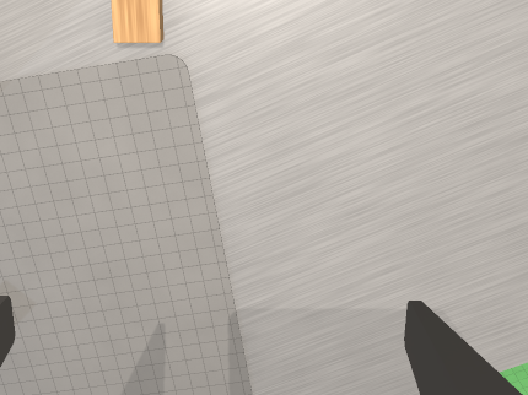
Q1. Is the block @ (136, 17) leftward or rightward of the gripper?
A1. Left, judging by the image.

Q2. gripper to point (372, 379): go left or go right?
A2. Hmm, right.

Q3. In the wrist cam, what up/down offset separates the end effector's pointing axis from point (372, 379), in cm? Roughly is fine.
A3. Move 25 cm down.

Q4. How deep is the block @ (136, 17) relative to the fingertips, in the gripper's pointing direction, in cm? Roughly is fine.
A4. Approximately 26 cm.

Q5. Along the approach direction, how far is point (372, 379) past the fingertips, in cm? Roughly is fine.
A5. Something like 28 cm.

